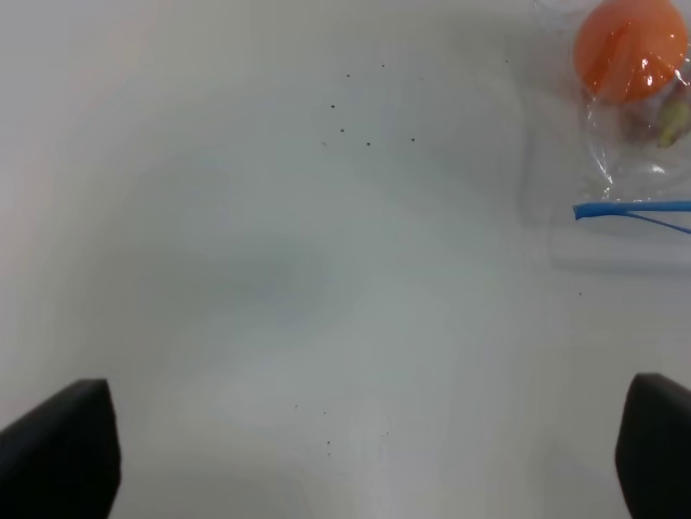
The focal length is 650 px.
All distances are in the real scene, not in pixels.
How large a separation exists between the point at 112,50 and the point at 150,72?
44 millimetres

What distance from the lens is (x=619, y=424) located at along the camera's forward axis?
35.8 cm

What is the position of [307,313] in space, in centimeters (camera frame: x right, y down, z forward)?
(-2.8, 3.1, 40.4)

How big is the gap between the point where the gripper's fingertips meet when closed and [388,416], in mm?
246

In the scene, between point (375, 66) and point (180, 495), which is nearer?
point (180, 495)

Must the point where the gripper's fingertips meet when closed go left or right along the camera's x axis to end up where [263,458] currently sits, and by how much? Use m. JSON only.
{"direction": "left", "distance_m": 0.050}

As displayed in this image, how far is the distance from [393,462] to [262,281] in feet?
0.463

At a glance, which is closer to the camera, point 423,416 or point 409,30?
point 423,416

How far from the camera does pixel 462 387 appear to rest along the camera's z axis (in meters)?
0.374

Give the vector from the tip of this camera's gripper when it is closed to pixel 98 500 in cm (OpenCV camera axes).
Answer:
(-4.8, 1.1, -0.8)

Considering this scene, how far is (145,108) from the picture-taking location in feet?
1.670

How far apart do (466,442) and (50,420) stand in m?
0.284

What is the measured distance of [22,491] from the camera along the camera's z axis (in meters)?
0.092

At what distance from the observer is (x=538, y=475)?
344 millimetres

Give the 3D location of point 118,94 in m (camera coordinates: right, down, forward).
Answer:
(-0.183, -0.132, 0.517)

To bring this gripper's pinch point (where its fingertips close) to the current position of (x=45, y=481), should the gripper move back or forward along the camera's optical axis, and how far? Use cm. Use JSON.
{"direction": "back", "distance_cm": 2.5}

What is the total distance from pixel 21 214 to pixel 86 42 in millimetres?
180

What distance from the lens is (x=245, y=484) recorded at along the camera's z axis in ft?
1.123

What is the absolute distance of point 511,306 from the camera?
406 mm

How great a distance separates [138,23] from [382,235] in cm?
30.2

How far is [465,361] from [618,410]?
8.5 cm

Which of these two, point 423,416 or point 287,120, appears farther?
point 287,120

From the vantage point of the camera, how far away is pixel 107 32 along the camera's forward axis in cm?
55.7

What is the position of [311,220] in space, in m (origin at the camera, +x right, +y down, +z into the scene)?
(-0.028, -0.030, 0.449)

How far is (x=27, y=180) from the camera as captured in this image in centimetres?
46.9
